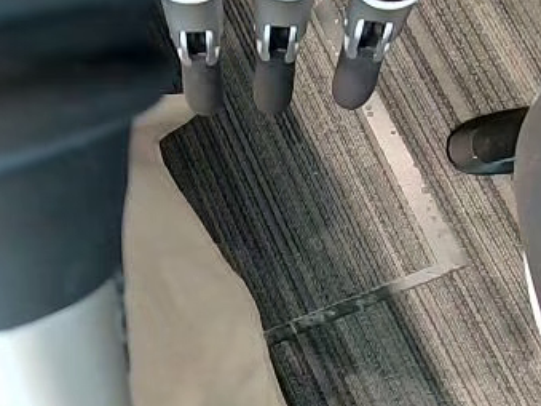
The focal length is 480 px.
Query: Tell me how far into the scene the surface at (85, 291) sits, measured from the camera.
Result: Close to 0.071 meters.
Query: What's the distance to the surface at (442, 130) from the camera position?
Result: The depth is 0.588 meters.
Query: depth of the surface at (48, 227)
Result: That's 0.063 meters.
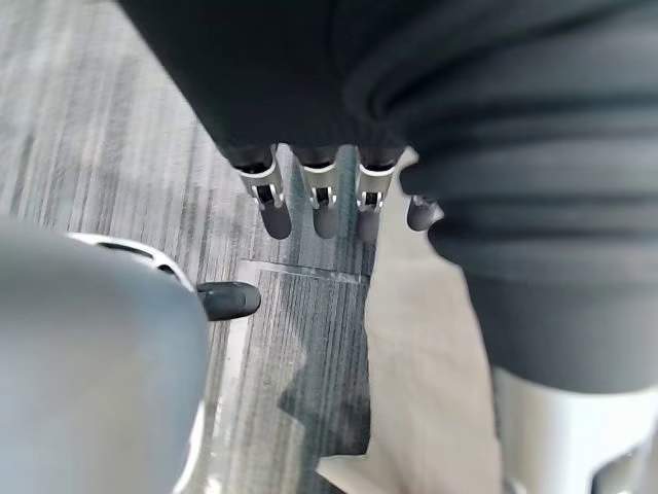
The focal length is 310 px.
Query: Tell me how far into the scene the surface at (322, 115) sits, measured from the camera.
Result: Close to 0.080 meters.
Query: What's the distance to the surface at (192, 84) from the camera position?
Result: The depth is 0.072 meters.
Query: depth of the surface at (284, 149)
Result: That's 0.601 meters.
